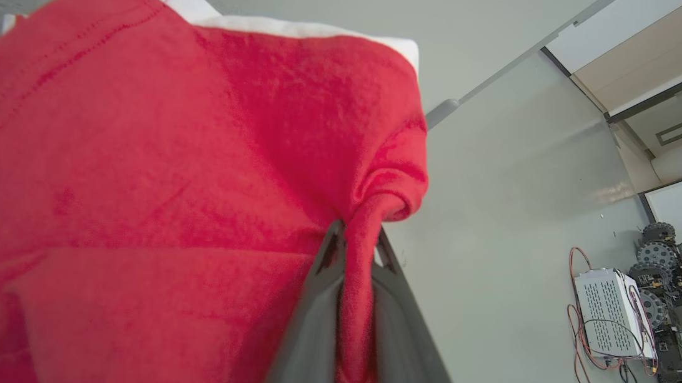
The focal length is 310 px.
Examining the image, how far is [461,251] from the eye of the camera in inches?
40.03

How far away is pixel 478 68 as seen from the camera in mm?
671

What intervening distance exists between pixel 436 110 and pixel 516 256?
741mm

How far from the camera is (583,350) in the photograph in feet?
3.85

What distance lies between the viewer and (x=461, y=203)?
1.13 metres

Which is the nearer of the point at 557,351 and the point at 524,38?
the point at 524,38

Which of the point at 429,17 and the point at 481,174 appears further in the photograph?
the point at 481,174

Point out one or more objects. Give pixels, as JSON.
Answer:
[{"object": "garment", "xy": [150, 216]}]

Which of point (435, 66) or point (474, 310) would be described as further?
point (474, 310)

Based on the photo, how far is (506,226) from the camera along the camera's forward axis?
3.986 feet

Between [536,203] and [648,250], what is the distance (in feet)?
4.67

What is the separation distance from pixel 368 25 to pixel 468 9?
179 mm

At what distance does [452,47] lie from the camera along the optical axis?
2.039 feet

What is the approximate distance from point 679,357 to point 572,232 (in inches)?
28.90

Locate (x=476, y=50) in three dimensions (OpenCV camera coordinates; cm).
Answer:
(27.3, -28.4, 62.7)

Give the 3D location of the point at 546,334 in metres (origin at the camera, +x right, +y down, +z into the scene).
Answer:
(0.744, 0.520, 1.080)

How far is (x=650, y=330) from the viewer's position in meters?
1.19

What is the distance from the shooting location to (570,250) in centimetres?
145.8
